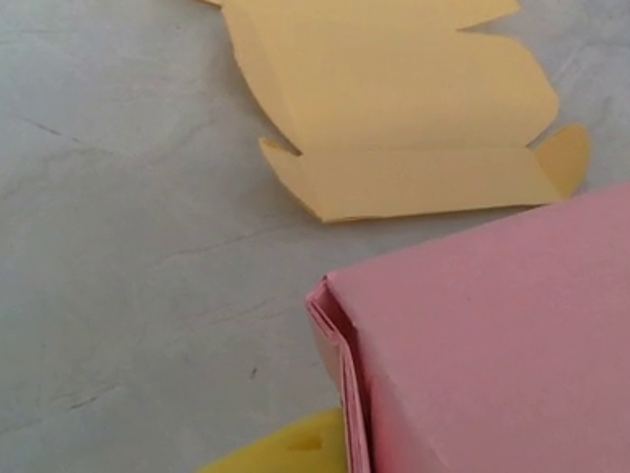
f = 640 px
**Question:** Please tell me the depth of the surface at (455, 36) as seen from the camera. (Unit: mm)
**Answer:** Approximately 395 mm

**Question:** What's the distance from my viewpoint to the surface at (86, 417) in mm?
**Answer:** Approximately 212 mm

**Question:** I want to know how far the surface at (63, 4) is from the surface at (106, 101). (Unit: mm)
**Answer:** Approximately 64 mm

